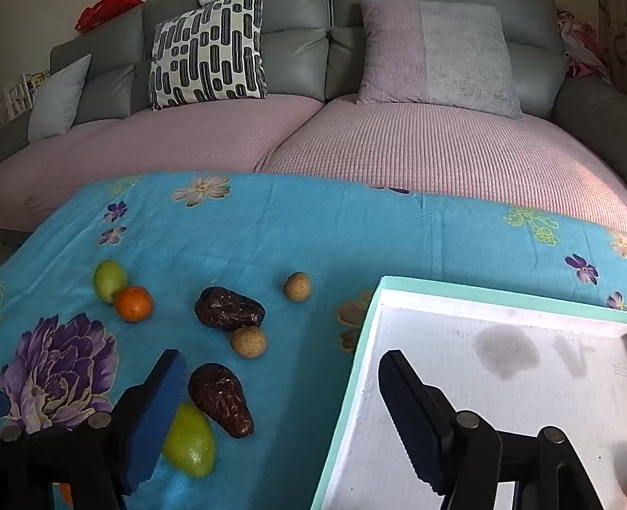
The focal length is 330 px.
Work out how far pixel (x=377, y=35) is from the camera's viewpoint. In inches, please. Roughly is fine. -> 26 inches
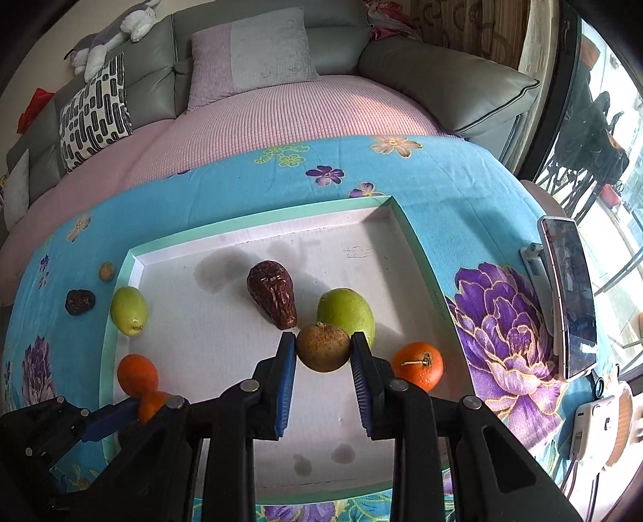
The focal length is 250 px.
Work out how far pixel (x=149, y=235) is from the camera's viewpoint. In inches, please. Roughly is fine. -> 10 inches
